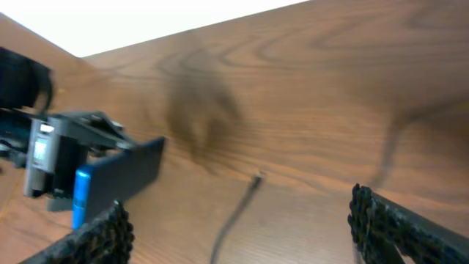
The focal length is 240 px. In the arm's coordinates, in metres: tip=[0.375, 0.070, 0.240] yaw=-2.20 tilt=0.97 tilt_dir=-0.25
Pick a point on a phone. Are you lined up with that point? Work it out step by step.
Phone: at (113, 178)
Where the gripper would land if it went straight down: (327, 235)
Gap right in the picture ≈ -0.190 m
Gap up in the picture ≈ 0.054 m
Picture right, in the arm's axes = (cos(yaw), sin(yaw)) = (cos(-2.20), sin(-2.20)) = (-0.589, -0.808)
Picture up, in the arm's axes = (-sin(yaw), cos(yaw)) = (0.808, -0.589)
Move = gap right × picture right + gap up × picture up = -0.190 × (-0.589, -0.808) + 0.054 × (0.808, -0.589) = (0.156, 0.122) m
New position = tip + move = (0.375, 0.070) + (0.156, 0.122) = (0.531, 0.192) m
Distance to move = √(0.156² + 0.122²) = 0.198 m
Lined up (within 0.02 m)? 0.198 ≥ 0.02, so no
